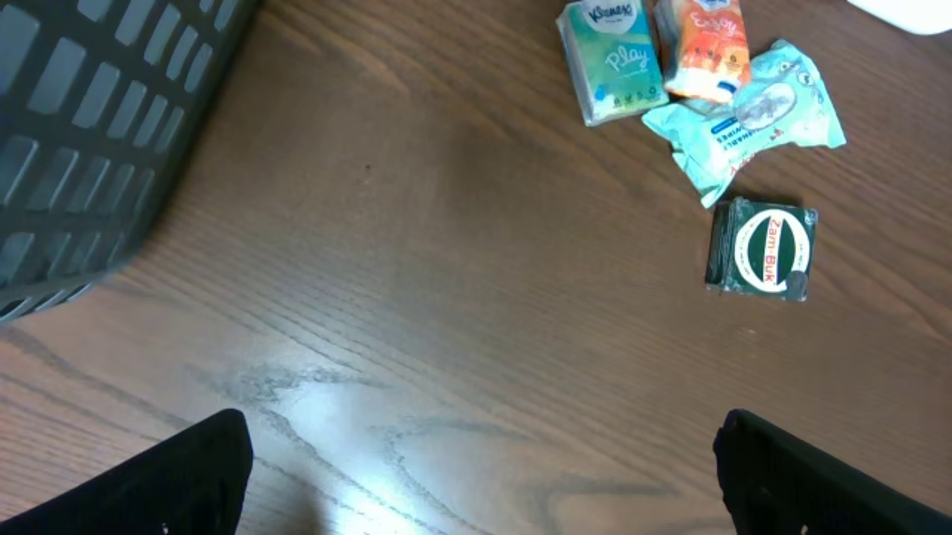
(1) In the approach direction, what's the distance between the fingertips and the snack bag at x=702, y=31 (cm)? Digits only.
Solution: 25.1
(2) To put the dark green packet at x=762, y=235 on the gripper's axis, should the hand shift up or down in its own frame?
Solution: down
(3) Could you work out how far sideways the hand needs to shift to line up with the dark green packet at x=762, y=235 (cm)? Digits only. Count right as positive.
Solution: 19.0
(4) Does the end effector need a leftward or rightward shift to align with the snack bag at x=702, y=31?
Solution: right
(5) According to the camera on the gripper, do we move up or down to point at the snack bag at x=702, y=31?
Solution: up
